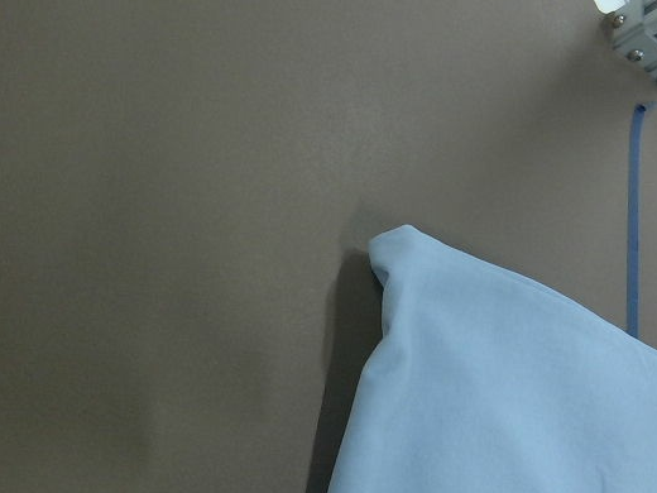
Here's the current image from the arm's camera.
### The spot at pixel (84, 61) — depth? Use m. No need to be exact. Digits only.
0.21

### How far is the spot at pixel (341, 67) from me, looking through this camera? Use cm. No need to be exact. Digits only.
28

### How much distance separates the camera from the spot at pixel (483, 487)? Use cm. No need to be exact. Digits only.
25

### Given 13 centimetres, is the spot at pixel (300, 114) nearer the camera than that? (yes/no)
No.

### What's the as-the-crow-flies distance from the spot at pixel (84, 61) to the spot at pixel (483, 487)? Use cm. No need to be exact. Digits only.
23

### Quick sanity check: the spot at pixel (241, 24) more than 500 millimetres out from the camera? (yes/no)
No.

